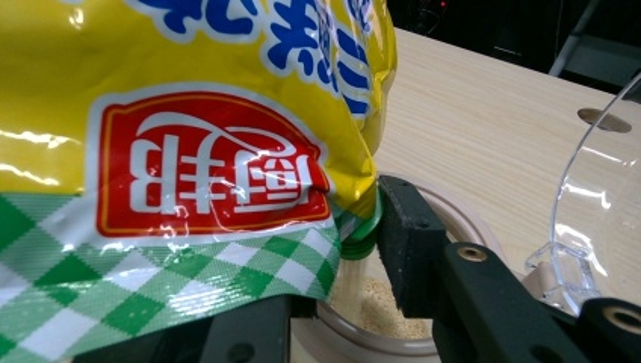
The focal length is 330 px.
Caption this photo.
A black gripper holds a colorful bag by its green spout over an open container of granules.
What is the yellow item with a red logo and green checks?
Bag
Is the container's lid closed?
No, it's open.
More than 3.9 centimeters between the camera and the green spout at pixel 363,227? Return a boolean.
True
